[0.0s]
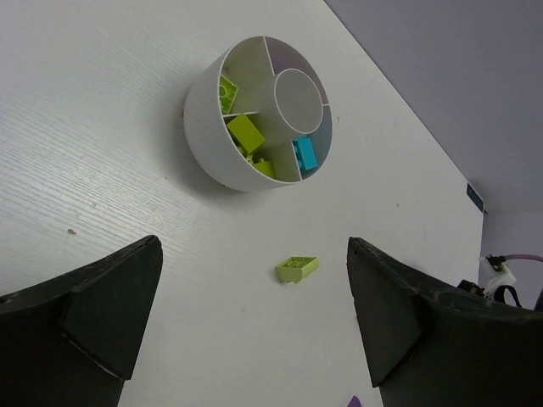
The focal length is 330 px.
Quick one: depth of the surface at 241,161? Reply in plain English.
Roughly 30.1 centimeters.
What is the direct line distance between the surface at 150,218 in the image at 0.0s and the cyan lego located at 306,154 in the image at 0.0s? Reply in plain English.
17.1 centimeters or so.
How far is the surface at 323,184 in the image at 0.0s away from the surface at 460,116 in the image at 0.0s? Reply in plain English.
Estimated: 38.0 centimeters.
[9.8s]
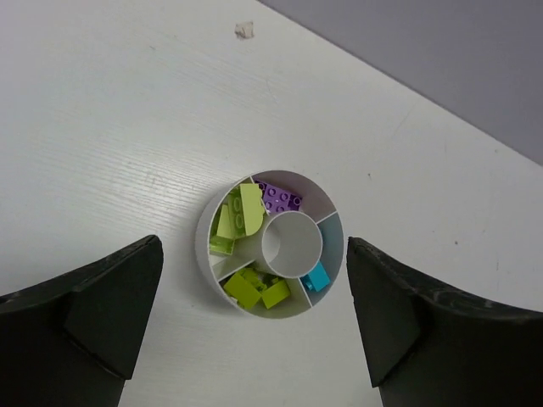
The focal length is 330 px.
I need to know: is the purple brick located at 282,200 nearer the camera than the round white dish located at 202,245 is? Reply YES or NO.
NO.
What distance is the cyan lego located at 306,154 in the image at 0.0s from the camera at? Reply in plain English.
Around 35.0 centimeters.
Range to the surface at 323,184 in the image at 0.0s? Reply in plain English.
Its depth is about 49.7 centimeters.
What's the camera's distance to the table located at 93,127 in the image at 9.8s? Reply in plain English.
35.7 centimeters.
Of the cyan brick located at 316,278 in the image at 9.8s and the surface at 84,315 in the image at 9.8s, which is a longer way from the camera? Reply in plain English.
the cyan brick located at 316,278 in the image at 9.8s
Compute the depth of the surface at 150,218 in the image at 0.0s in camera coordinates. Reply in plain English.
Approximately 33.2 centimeters.
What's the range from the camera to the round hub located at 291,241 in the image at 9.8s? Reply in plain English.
Its depth is about 33.0 centimeters.
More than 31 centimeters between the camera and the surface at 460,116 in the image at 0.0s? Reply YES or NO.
YES.
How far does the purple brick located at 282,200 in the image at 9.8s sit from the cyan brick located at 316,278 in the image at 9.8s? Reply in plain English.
Straight line: 9.5 centimeters.
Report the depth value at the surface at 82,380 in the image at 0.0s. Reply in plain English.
The camera is 8.7 centimeters from the surface at 82,380 in the image at 0.0s.
